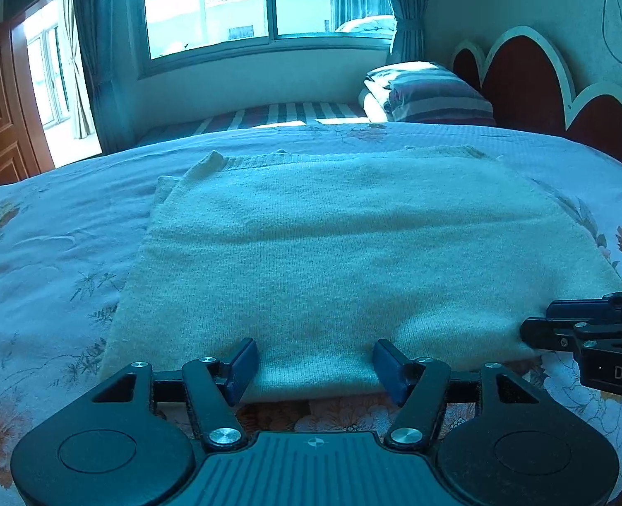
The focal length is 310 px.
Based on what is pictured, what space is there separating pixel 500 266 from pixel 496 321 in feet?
0.175

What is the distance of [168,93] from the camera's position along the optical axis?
5.357ft

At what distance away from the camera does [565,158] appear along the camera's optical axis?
388mm

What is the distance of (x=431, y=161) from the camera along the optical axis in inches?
12.43

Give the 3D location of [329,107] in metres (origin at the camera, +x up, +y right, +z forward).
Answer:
(0.866, 0.104, 1.692)

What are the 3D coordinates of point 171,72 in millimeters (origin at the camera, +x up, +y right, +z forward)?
(1145, -871, 1554)

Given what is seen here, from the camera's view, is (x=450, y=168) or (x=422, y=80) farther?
(x=422, y=80)

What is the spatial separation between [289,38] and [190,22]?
0.716 m

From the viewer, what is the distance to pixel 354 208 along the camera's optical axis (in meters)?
0.239

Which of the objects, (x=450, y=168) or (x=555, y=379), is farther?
(x=450, y=168)

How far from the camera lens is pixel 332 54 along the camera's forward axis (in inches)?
63.73

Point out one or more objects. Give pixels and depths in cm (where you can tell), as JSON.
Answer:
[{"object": "window", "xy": [266, 15]}, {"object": "floral bedspread", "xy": [47, 251]}, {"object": "cream knitted garment", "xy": [349, 243], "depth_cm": 21.4}]

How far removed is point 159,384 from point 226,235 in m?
0.147

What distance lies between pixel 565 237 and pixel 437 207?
0.418ft

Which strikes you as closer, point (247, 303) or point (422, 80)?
point (247, 303)

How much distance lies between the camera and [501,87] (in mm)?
1184

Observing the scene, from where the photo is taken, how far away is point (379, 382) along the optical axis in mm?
138

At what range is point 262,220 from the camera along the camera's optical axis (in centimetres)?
23.2
